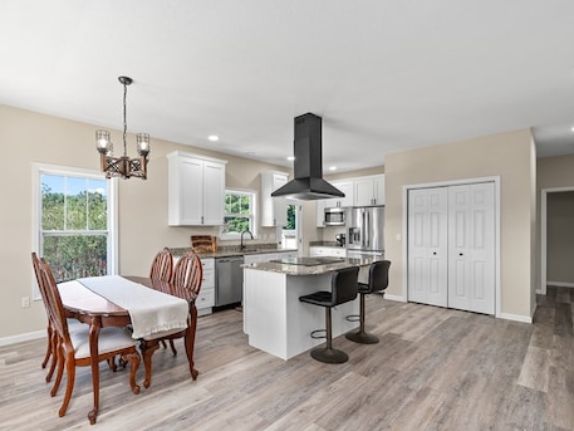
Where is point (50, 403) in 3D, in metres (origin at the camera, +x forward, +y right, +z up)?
(2.09, -1.75, -1.39)

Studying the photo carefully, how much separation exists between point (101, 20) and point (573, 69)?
3.80m

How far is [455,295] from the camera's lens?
5244 millimetres

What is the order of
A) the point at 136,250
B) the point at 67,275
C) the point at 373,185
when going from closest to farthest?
the point at 67,275 < the point at 136,250 < the point at 373,185

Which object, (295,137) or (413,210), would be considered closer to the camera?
(295,137)

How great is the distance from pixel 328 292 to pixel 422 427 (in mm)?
1476

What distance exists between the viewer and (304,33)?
90.1 inches

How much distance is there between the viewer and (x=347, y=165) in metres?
7.00

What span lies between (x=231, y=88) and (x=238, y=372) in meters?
2.67

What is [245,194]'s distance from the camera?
6.09 meters

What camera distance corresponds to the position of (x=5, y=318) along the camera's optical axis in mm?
3057

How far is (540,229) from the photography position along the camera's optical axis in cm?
652

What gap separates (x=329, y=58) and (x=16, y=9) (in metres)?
2.18

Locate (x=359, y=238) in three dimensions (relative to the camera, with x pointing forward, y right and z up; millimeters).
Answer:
(6745, 1426, -470)

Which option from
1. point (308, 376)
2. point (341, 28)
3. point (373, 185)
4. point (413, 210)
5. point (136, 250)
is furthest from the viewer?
point (373, 185)

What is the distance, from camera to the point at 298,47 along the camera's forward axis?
2.45m

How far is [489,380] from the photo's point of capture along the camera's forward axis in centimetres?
291

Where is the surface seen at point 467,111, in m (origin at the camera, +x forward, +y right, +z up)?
(4.00, 2.04, 1.20)

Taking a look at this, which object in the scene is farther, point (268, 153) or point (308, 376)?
point (268, 153)

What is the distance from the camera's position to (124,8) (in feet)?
6.15

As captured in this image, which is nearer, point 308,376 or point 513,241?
point 308,376

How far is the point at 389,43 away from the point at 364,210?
14.7 feet

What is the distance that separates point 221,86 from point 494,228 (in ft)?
14.0
